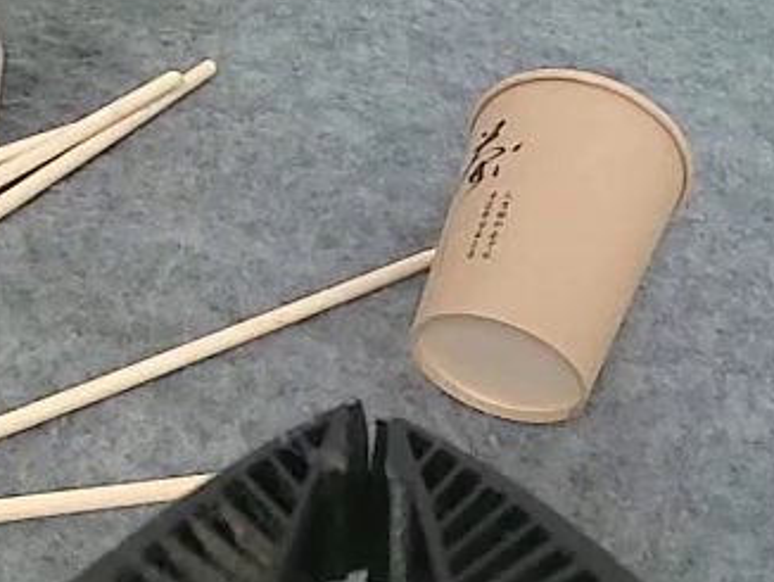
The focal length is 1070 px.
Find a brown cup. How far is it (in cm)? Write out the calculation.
Pixel: (575, 179)
Endpoints: (494, 414), (606, 78)
Size in pixels = sqrt((606 - 494)^2 + (414 - 78)^2) = 354 px
True size ≈ 10.8 cm
Depth = focal length * true size / size in pixels = 1070 * 10.8 / 354 = 32.6 cm
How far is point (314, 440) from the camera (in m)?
0.125
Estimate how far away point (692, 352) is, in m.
0.366
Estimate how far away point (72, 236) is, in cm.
32.4
